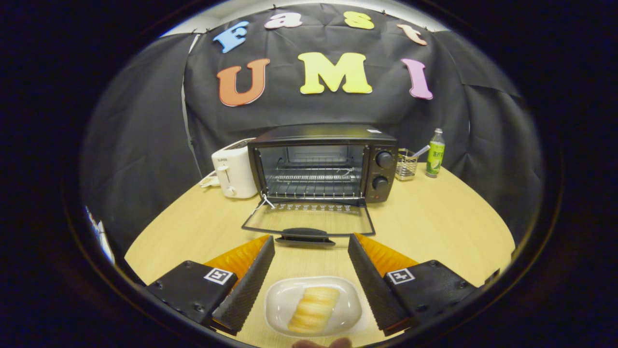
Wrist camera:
Seen from the camera, of the desk near (434, 222) and point (188, 184) the further one is point (188, 184).
Seen from the camera, of point (358, 239) and point (299, 277) the further one is point (299, 277).
Seen from the camera, of point (338, 103) and point (281, 151) the further one is point (338, 103).
The distance separating the desk near (434, 222) and point (299, 277) is roughly 32.8 cm.
In camera coordinates, point (385, 90) has a depth of 57.1 cm.
